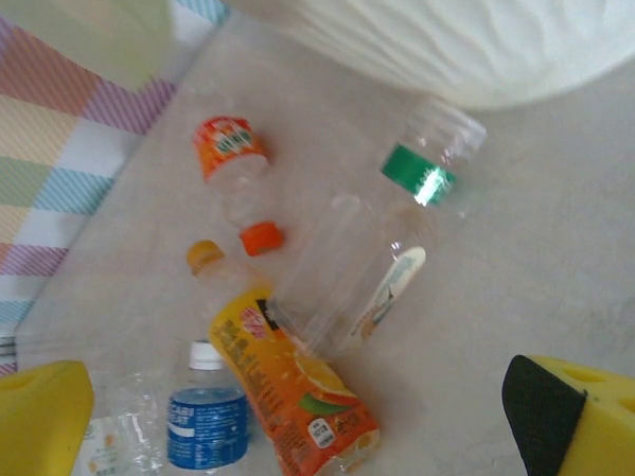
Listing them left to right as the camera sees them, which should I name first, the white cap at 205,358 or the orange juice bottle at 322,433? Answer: The white cap.
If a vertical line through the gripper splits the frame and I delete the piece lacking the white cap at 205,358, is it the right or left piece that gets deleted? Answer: Right.
